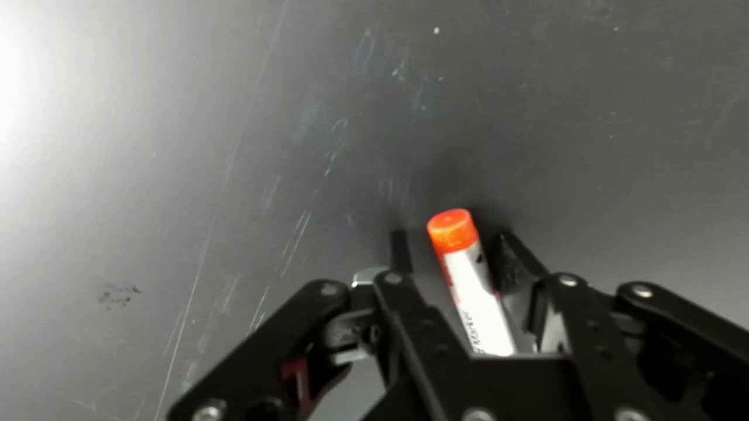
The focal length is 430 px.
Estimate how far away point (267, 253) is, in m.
0.176
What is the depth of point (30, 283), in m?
0.187
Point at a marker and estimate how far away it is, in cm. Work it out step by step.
Pixel: (470, 287)
Edges: (450, 294), (489, 279)
Size in pixels = √((489 − 450)² + (294 − 279)²) = 42 px
Physical size ≈ 1.6 cm
Depth = focal length × physical size ÷ size in pixels = 430 × 1.6 ÷ 42 = 16.4 cm
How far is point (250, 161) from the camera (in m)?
0.161
